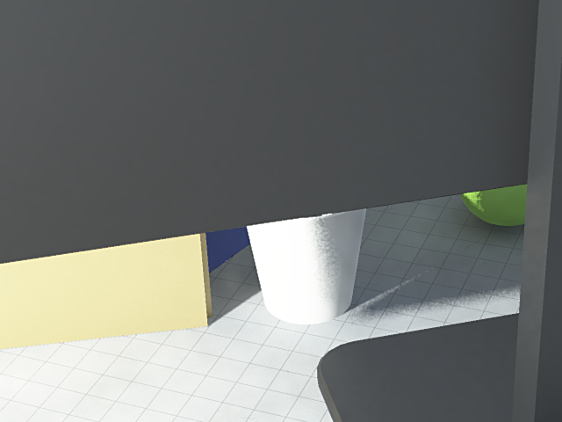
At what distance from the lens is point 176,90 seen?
501 mm

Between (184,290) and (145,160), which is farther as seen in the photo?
(184,290)

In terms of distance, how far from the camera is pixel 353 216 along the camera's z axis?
0.691 meters

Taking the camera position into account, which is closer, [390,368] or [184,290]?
[390,368]

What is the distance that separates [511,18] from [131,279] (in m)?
0.282

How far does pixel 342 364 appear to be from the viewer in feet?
2.211

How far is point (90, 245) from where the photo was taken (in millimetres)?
526

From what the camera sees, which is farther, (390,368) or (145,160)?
(390,368)

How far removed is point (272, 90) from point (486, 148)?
3.99 inches

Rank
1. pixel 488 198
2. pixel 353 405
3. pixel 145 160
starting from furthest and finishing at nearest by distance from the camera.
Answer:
pixel 488 198, pixel 353 405, pixel 145 160

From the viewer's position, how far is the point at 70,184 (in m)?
0.510

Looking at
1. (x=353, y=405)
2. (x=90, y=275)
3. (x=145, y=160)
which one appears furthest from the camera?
(x=90, y=275)

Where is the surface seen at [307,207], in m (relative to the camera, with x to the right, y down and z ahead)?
(0.011, -0.001, 0.541)

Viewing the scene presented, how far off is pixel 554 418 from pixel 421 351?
10.2 cm

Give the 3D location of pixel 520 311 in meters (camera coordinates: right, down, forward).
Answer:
(0.112, 0.047, 0.591)

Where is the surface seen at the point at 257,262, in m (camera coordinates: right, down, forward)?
(-0.013, 0.029, 0.719)

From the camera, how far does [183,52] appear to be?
0.493m

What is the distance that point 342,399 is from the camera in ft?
2.127

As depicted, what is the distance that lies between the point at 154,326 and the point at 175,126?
0.237 meters

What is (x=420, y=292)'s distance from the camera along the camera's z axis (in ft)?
2.455

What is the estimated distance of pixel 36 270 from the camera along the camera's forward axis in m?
0.693

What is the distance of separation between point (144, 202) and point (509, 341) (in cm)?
25.5

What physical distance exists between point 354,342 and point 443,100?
0.201 meters
